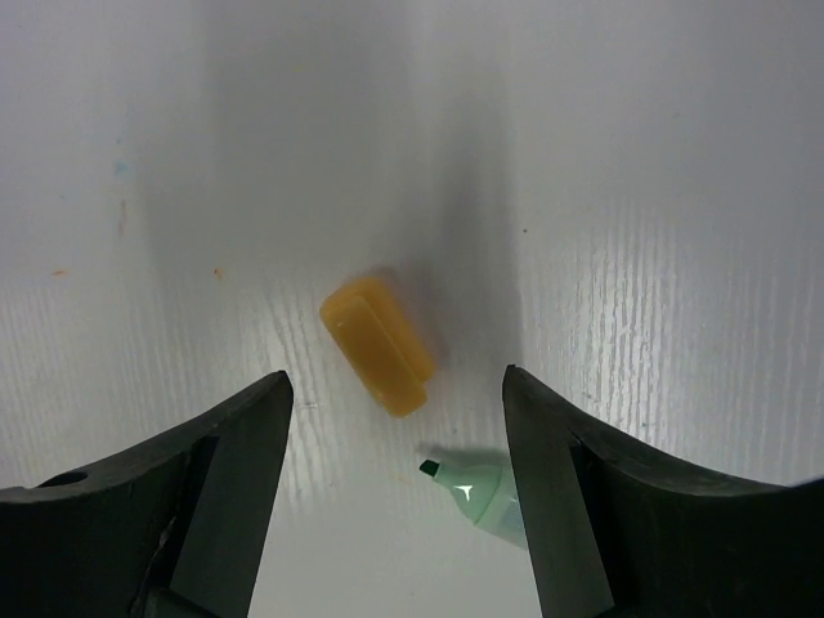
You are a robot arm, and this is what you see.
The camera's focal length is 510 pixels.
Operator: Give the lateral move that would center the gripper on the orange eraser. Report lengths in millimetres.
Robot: 10mm left.
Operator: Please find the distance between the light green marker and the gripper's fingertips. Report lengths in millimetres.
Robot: About 56mm.
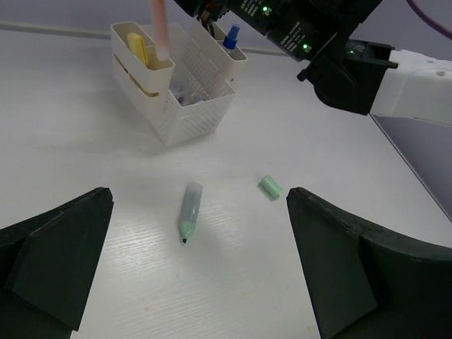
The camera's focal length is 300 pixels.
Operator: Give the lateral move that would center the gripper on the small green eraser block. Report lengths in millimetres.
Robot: 110mm right.
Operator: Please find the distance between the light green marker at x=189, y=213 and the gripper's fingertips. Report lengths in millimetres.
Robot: About 313mm.
